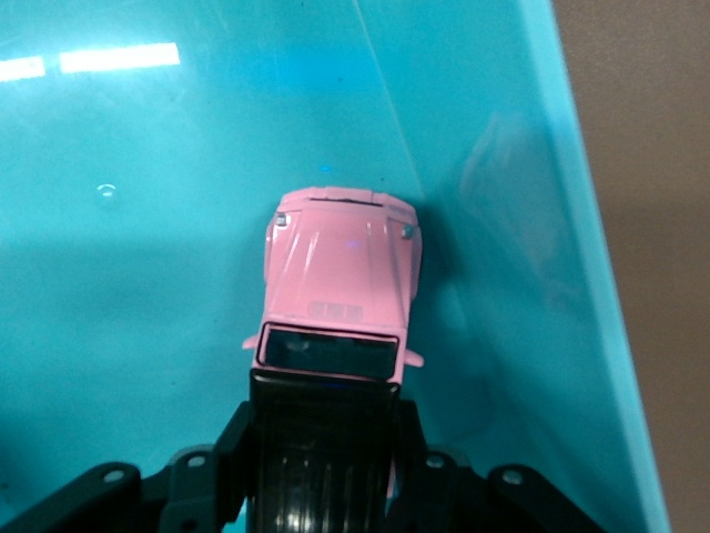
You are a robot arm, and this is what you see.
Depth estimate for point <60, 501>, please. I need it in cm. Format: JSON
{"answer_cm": 9.8}
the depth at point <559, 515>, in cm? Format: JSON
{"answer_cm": 9.3}
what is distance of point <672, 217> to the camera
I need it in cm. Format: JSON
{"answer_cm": 16.8}
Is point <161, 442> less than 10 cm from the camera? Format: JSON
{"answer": false}
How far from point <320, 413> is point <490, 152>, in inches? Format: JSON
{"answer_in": 3.3}
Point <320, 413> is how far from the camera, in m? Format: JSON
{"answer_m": 0.122}
